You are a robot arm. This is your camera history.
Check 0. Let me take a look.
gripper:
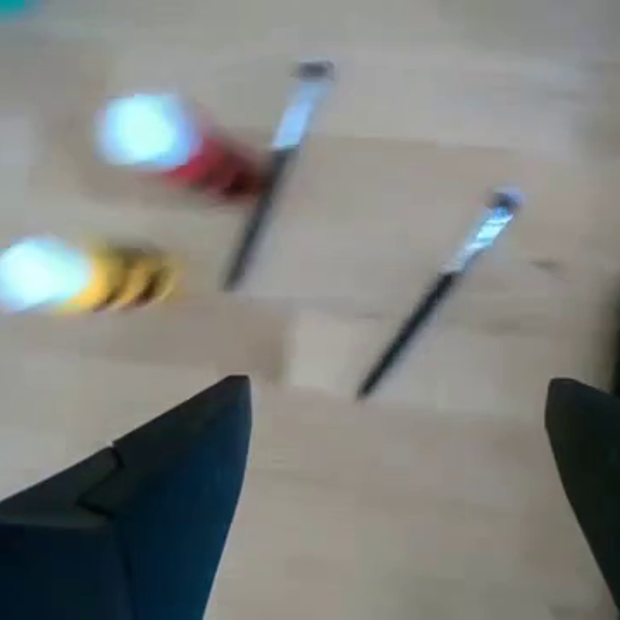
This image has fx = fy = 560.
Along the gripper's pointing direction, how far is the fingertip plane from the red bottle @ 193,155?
It's 5.8 inches.
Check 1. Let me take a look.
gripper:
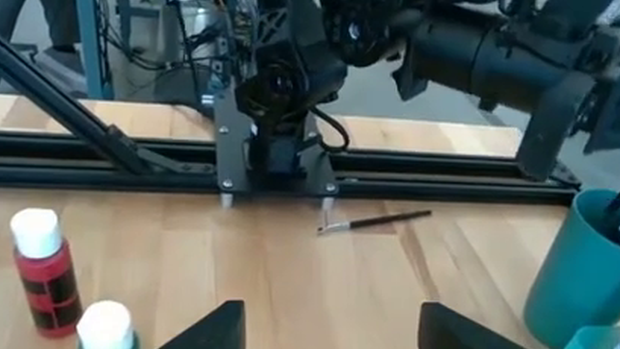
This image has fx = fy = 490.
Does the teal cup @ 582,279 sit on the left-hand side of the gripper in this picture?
No.
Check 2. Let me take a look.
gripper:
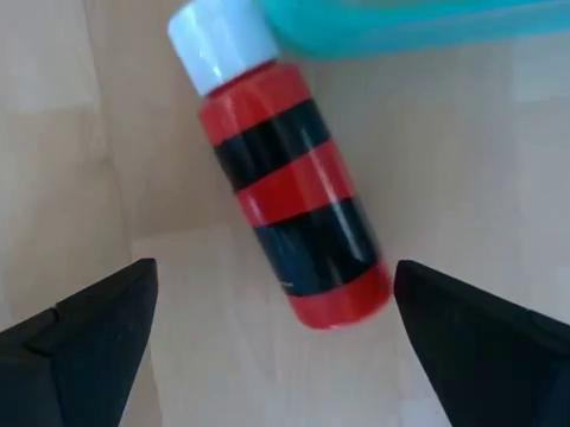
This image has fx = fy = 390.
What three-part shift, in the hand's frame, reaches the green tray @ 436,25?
Approximately 2.1 inches to the right, 2.7 inches up and 1.8 inches forward.
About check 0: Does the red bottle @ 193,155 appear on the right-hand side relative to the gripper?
No.
